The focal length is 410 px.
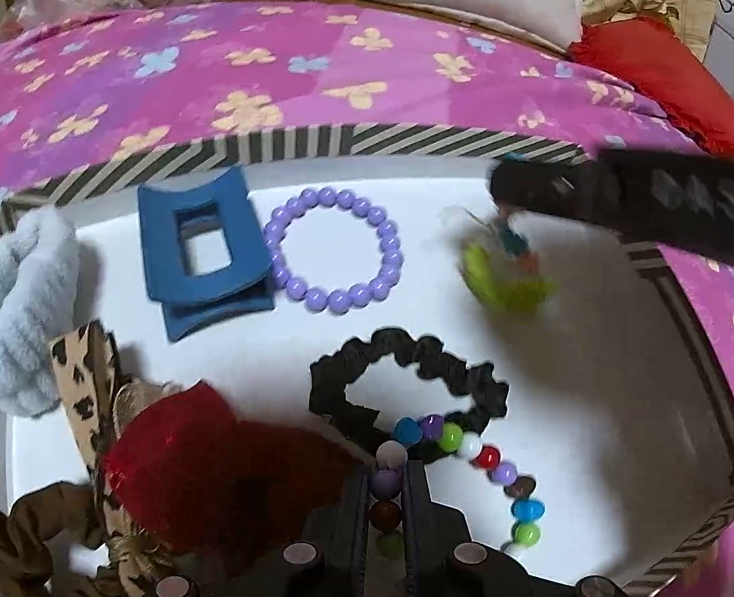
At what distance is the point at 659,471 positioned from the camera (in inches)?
5.88

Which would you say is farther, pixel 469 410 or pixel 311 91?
pixel 311 91

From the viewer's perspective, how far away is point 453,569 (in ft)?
0.219

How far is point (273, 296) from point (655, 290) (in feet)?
0.641

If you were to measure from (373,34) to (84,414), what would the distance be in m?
0.416

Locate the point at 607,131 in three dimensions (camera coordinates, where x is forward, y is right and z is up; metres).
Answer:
(0.339, 0.233, 0.178)

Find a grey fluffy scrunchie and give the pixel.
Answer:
[15,313]

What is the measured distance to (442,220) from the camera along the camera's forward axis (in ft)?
0.690

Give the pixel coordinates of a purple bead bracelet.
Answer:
(334, 249)

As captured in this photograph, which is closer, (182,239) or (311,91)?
(182,239)

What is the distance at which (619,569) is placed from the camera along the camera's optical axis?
121 mm

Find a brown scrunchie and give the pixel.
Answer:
(45, 561)

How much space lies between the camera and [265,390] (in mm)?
148

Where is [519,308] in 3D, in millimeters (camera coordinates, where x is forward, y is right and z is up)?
(179, 69, -3)

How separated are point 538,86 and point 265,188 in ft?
0.884

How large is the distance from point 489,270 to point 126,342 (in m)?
0.156

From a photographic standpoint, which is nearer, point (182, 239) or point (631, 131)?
point (182, 239)

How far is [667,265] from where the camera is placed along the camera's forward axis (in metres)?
0.177

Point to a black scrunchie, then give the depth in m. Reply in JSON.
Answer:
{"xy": [407, 380], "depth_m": 0.158}

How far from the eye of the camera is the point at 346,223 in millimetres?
199

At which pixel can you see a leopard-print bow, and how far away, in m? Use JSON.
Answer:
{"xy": [86, 380], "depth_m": 0.107}

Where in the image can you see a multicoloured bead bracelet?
(484, 454)

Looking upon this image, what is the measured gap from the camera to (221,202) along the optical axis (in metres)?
0.164
